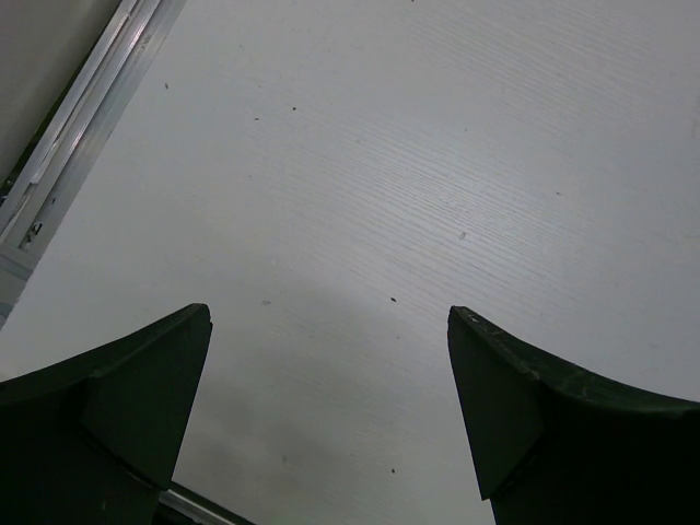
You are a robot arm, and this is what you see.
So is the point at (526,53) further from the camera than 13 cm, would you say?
Yep
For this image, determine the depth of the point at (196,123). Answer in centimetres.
I'd estimate 30.3 cm.
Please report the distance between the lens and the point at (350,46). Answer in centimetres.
I'd say 30.8 cm.
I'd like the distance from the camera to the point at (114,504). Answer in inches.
I'd say 3.6 in.
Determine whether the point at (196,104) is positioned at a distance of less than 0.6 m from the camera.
Yep
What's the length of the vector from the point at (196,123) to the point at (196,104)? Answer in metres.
Somewhere around 0.014 m.
